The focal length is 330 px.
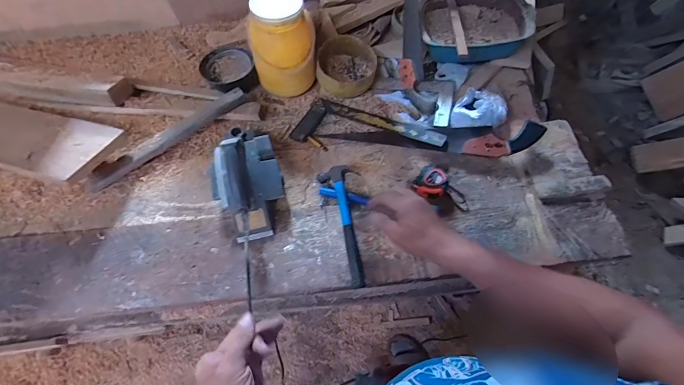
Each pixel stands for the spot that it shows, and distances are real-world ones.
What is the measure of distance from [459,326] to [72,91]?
1.492 metres

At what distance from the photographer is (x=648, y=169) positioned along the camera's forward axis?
1444 millimetres

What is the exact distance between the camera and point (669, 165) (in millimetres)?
1380

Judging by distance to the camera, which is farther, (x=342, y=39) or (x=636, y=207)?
(x=636, y=207)

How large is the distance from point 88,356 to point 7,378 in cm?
29.5

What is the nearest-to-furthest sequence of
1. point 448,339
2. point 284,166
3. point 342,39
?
point 284,166 → point 342,39 → point 448,339

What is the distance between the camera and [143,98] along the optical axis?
2.891 ft

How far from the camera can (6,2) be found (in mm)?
979

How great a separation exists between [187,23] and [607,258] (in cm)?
126.9

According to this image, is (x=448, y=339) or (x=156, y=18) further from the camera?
(x=448, y=339)

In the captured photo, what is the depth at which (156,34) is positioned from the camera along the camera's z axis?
1.032 meters

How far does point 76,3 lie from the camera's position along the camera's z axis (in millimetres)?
1006

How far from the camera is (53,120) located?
31.22 inches

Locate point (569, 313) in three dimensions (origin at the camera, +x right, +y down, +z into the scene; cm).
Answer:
(26.8, 14.2, 39.3)

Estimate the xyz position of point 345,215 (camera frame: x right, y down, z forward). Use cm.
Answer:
(0.7, 4.9, 72.4)

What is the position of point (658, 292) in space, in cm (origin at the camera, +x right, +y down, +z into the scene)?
(130.1, 41.2, 136.9)

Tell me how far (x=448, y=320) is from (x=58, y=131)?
55.67 inches

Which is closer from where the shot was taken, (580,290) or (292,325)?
(580,290)

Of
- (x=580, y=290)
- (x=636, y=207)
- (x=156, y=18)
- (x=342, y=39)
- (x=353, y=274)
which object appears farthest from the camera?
(x=636, y=207)

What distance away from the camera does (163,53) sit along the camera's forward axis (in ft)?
3.281

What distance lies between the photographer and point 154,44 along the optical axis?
1019mm

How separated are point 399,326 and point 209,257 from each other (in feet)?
3.029

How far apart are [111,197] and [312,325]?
917 mm
